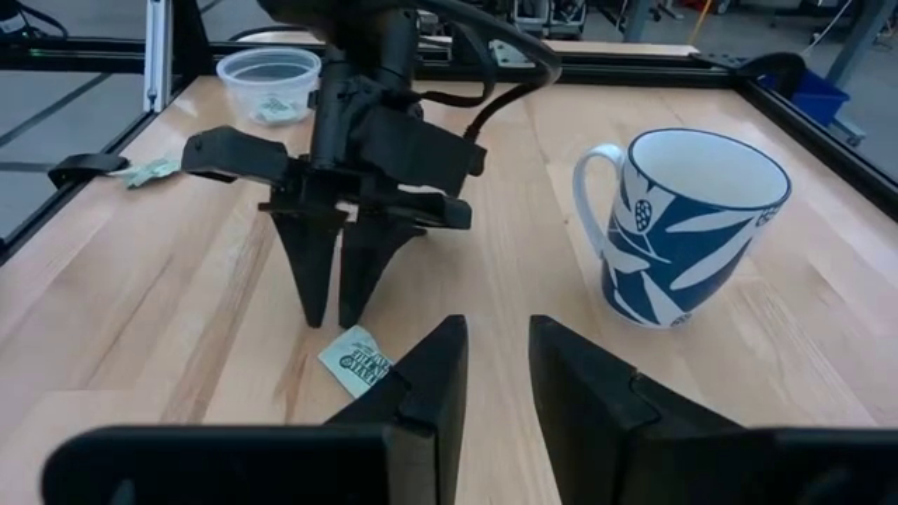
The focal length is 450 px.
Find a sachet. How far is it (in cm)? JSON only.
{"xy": [357, 361], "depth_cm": 26.6}
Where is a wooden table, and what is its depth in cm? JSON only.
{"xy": [155, 293], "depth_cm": 29.9}
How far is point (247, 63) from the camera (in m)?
0.487
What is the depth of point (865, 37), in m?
2.189
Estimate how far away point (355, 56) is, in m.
0.253
